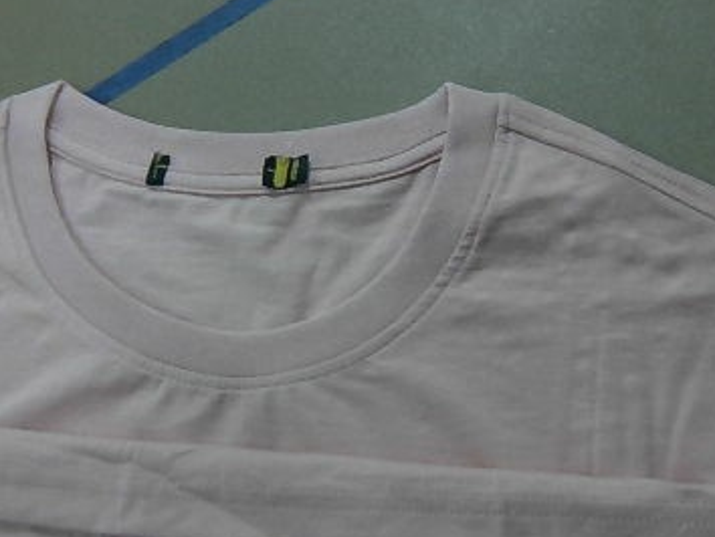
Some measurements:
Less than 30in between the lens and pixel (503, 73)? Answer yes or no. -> Yes.
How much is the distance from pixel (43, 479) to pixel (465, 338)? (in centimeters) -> Between pixel (43, 479) and pixel (465, 338), the distance is 15.4cm.
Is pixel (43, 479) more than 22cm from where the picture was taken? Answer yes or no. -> Yes.
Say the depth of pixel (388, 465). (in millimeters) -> In this image, the depth of pixel (388, 465) is roughly 299mm.
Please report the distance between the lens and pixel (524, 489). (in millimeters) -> In camera coordinates, pixel (524, 489) has a depth of 284mm.
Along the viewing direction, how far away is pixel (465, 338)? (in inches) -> The camera sees pixel (465, 338) at a depth of 11.9in.
